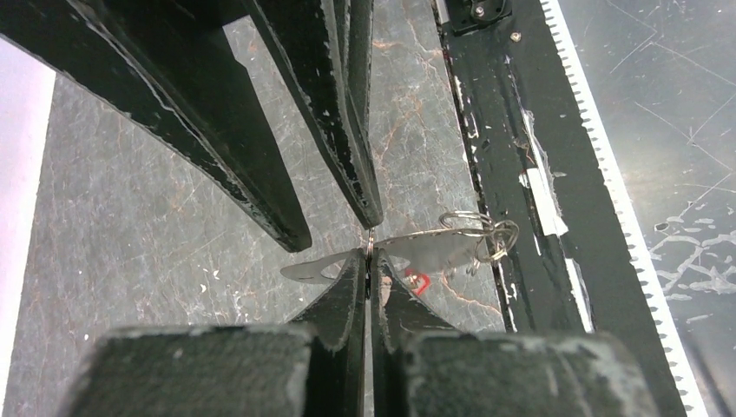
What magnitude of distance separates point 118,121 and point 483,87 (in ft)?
1.884

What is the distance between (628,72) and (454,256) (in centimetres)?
25.3

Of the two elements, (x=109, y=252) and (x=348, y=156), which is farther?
(x=109, y=252)

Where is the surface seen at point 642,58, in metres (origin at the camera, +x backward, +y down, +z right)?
(-0.371, -0.151, 0.268)

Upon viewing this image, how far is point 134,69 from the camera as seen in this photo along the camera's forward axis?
0.248 ft

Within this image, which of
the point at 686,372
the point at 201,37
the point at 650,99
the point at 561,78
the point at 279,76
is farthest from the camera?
the point at 279,76

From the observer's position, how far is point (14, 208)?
2.029ft

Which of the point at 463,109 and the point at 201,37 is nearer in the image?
the point at 201,37

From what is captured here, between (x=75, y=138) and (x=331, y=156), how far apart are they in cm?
74.1

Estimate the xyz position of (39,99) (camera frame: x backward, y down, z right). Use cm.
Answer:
(-68.8, -20.4, -61.9)

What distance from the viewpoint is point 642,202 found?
339mm

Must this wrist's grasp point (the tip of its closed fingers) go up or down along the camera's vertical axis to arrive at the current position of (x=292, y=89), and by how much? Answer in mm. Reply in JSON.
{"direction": "up", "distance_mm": 45}

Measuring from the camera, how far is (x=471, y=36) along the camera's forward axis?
0.439m

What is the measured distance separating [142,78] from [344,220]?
1.178 feet

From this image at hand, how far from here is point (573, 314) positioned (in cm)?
33.4

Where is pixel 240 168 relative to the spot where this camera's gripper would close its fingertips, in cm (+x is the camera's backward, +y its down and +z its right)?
(5.1, -2.9, -3.3)

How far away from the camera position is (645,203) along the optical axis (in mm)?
338

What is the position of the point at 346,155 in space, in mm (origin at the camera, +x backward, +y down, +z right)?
(-97, -14, -7)

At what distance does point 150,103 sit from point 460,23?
1.444 ft

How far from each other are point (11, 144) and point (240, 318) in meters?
0.556

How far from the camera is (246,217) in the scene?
0.479m

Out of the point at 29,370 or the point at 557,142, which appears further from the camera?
the point at 29,370

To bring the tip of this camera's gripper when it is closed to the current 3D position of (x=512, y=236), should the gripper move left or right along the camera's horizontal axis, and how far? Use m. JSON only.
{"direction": "right", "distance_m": 0.136}

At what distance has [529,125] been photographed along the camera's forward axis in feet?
1.275

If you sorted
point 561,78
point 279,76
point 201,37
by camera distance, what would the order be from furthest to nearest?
point 279,76 → point 561,78 → point 201,37

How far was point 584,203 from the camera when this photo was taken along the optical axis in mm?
354

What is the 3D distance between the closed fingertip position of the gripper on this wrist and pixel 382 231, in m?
0.266
